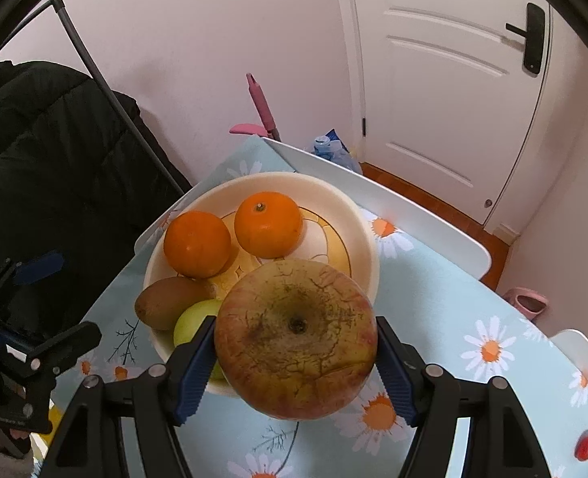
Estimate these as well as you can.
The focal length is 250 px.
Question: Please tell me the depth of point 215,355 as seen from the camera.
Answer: 0.096 metres

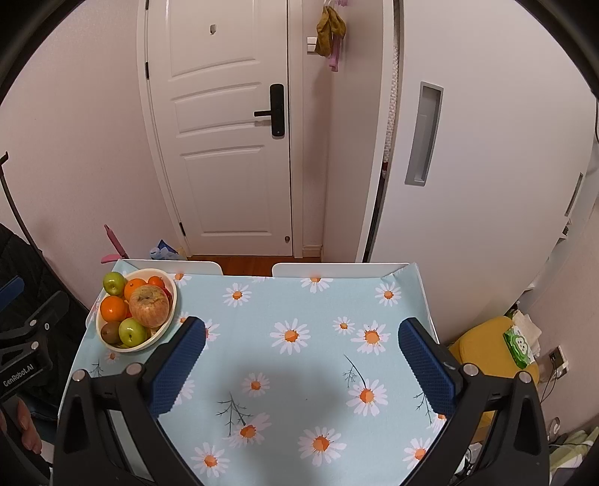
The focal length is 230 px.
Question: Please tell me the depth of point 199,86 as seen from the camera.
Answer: 0.833 metres

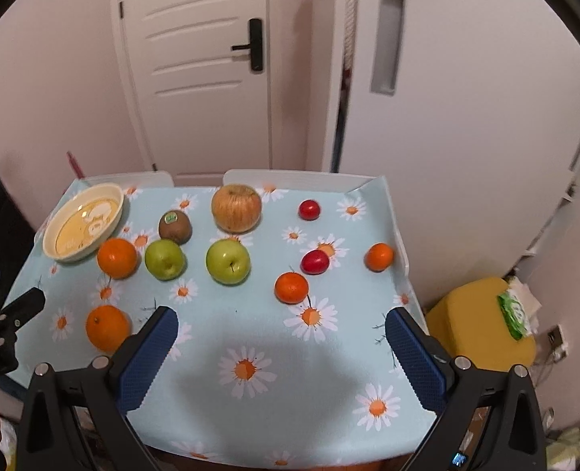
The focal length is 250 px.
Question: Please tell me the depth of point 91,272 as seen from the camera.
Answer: 0.291 metres

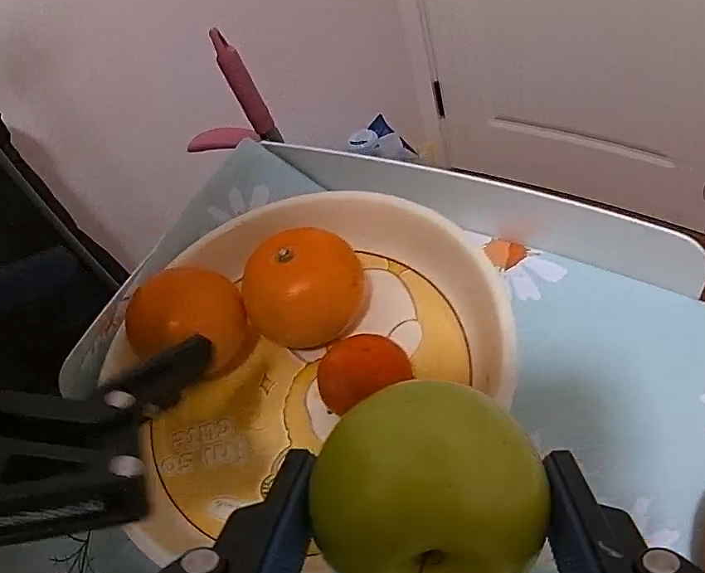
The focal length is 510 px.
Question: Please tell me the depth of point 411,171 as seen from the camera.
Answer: 0.262 metres

